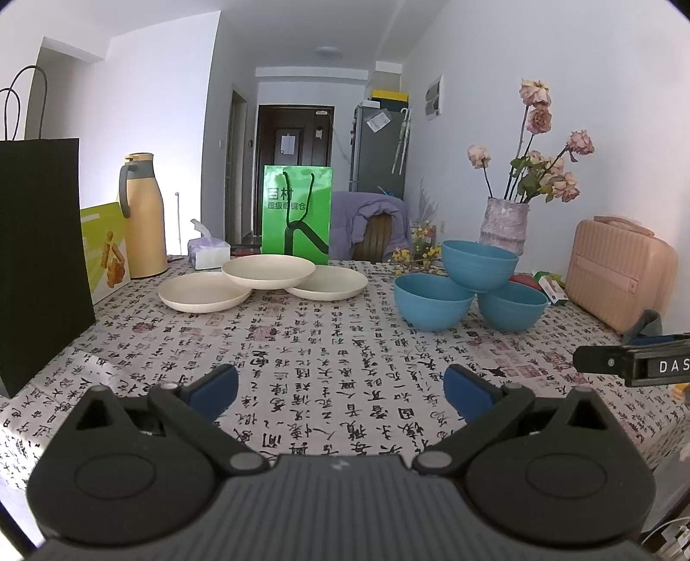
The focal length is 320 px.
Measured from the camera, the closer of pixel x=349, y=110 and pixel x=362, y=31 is pixel x=362, y=31.
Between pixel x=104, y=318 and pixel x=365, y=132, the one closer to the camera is pixel x=104, y=318.
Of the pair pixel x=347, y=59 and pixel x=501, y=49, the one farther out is pixel x=347, y=59.
